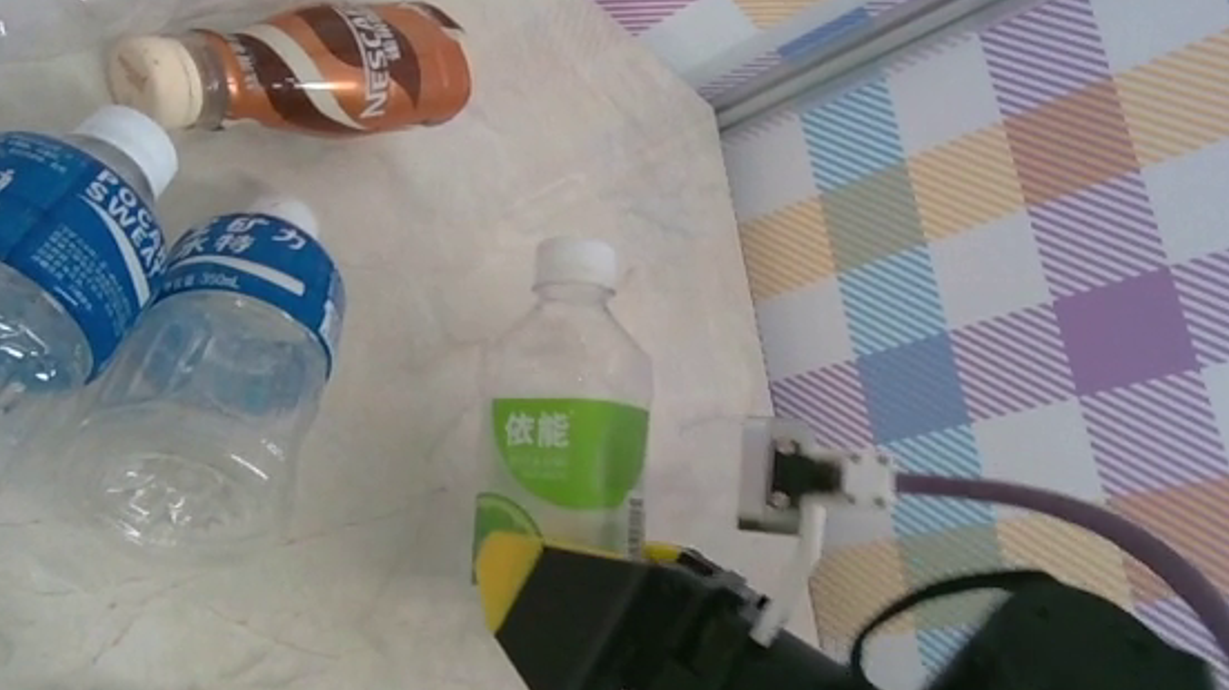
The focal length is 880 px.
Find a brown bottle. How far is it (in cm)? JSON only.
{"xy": [328, 72], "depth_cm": 35.8}
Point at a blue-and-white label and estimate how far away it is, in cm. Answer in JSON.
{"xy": [32, 201], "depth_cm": 22.9}
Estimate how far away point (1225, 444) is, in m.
0.68
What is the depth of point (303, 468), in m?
0.36
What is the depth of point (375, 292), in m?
0.42
